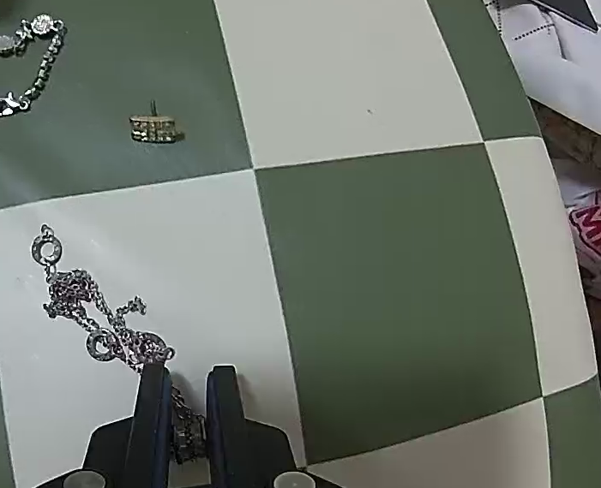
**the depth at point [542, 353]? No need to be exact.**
Around 15 centimeters.

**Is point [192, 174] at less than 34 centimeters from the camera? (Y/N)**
Y.

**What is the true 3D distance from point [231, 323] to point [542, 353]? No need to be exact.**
Around 10 centimeters.

